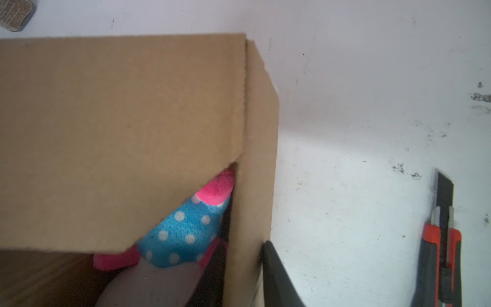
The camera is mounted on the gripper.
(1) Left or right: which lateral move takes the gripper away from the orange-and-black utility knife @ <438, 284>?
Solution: Left.
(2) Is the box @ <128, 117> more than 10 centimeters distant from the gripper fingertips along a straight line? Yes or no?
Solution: No.
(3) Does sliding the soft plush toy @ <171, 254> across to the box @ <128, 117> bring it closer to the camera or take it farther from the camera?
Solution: Closer.
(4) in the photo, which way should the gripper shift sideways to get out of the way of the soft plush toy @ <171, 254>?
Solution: Right.
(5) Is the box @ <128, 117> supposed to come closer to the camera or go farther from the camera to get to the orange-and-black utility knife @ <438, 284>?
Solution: Farther.
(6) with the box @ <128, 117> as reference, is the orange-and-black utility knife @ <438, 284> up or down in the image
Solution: Down.
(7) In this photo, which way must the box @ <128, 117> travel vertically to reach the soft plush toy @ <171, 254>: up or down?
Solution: Down.
